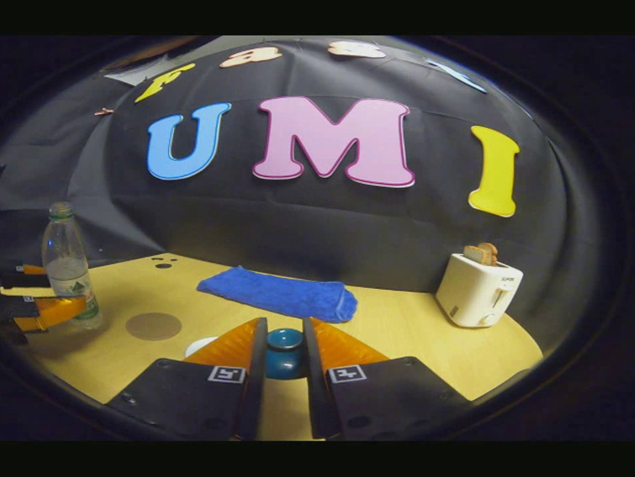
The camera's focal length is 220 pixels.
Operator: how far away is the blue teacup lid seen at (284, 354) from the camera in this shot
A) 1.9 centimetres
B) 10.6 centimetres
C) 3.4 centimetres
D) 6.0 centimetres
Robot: B
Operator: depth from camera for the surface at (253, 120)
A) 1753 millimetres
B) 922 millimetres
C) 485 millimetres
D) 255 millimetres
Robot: C
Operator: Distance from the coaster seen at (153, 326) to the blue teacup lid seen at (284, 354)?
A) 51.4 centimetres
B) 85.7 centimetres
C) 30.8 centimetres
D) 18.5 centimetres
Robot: C
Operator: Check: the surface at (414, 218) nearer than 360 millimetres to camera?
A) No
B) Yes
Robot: A
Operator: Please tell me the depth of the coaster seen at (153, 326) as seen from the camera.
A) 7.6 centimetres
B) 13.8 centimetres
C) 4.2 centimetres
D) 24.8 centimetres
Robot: D
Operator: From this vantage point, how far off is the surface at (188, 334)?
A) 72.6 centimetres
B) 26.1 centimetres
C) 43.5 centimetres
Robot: B
